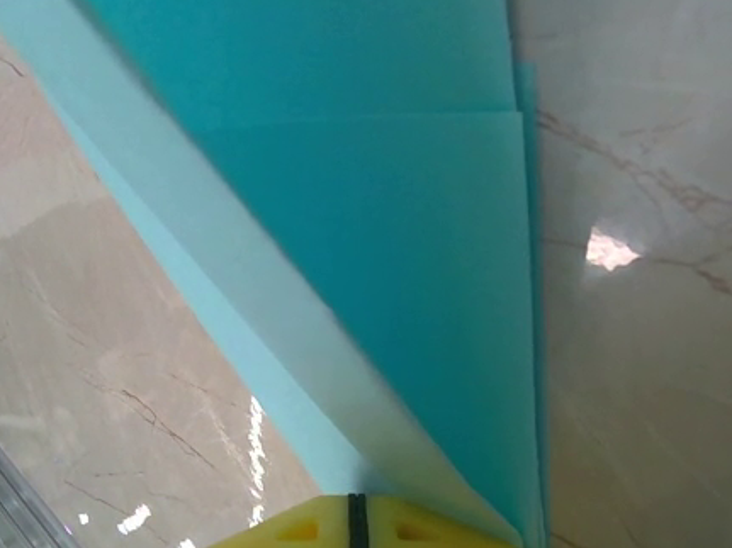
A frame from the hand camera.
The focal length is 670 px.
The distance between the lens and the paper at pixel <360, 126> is 2.5in.
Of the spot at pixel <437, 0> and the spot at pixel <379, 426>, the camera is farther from the spot at pixel <379, 426>.
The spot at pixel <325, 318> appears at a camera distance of 3.0in.
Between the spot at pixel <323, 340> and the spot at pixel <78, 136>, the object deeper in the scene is the spot at pixel <78, 136>.
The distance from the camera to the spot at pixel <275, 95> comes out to 2.7in.
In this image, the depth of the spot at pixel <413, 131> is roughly 2.4in.
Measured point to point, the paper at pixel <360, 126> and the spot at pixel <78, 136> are 2.8in apart.
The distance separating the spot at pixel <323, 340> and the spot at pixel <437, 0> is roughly 1.6in.
